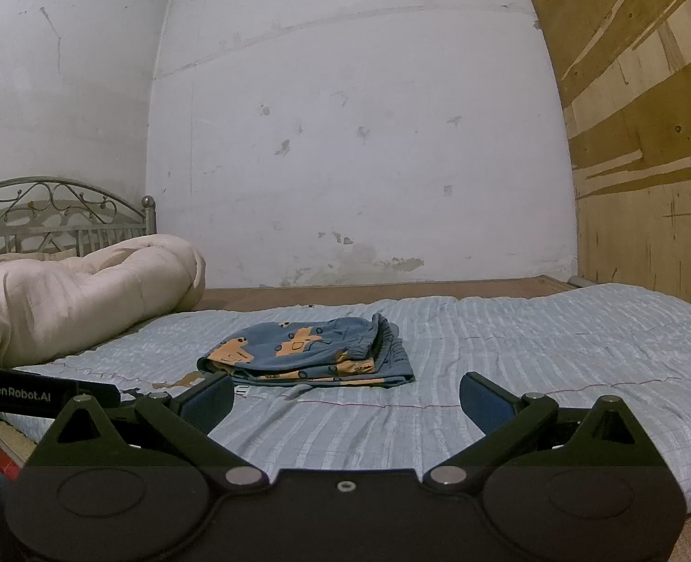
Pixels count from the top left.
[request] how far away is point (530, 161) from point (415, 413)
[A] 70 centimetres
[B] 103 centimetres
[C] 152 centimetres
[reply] [C] 152 centimetres
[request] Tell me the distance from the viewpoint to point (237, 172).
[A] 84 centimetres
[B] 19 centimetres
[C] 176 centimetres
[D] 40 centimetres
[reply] [C] 176 centimetres
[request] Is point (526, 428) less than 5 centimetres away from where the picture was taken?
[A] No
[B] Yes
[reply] [A] No
